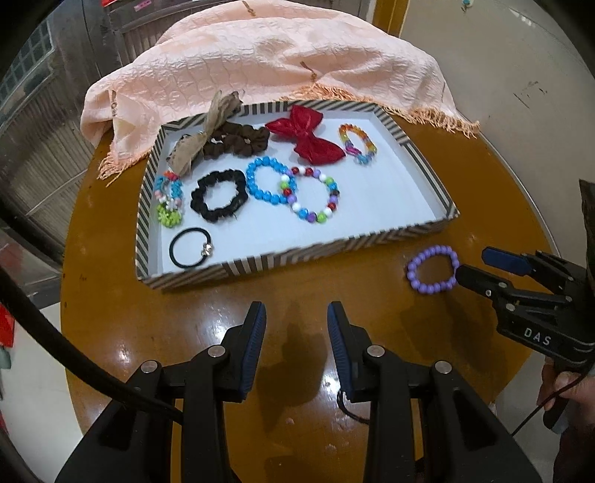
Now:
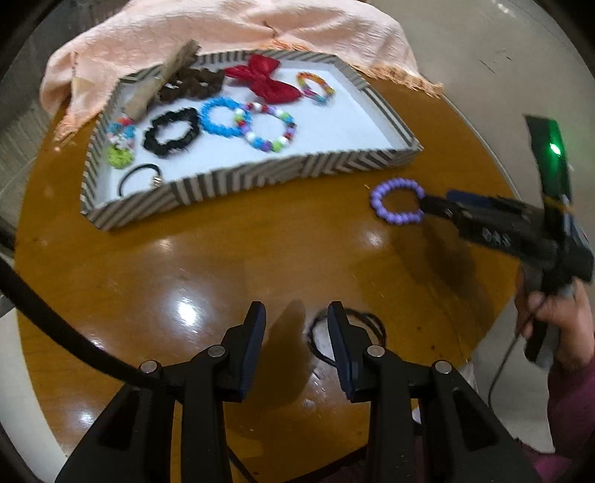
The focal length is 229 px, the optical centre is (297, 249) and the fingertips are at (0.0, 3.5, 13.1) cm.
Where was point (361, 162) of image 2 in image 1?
[400, 235]
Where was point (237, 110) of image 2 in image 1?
[283, 176]
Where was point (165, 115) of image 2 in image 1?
[211, 174]
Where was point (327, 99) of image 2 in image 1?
[369, 157]
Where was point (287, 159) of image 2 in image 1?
[331, 242]
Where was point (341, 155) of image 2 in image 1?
[382, 233]
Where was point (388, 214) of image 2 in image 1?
[421, 285]
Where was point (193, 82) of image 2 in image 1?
[237, 139]
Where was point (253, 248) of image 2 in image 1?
[296, 320]
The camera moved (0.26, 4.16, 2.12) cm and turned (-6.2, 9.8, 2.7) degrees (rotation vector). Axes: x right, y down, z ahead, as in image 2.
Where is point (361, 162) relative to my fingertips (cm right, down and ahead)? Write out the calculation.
Match in image 1: (400, 235)
Lens distortion: too large to triangulate
Depth ≈ 19.8 cm
Right of the camera ≈ 5.9 cm
Down from the camera ≈ -8.2 cm
From the fingertips = (right, down, depth) − fingertips = (5.9, -8.2, 19.8) − (0.0, 3.5, 13.1) = (5.9, -11.7, 6.7) cm
Between the fingers? no
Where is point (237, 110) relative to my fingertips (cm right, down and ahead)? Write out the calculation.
Match in image 1: (283, 176)
Lens distortion: too large to triangulate
Depth ≈ 19.4 cm
Right of the camera ≈ -6.1 cm
Down from the camera ≈ -14.0 cm
From the fingertips = (right, down, depth) − fingertips = (-6.1, -14.0, 19.4) − (0.0, 3.5, 13.1) = (-6.1, -17.5, 6.3) cm
Between the fingers? no
